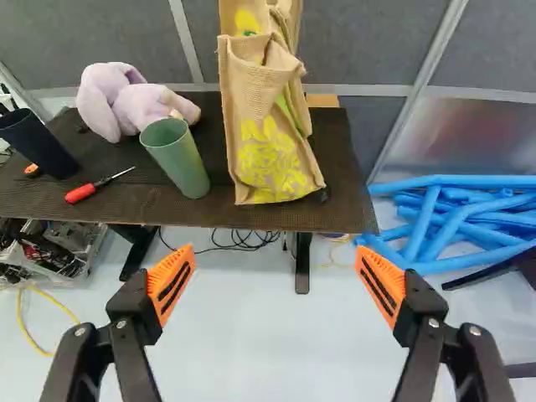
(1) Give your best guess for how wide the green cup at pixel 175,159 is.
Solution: 84 millimeters
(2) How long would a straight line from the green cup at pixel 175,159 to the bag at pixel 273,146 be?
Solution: 202 millimeters
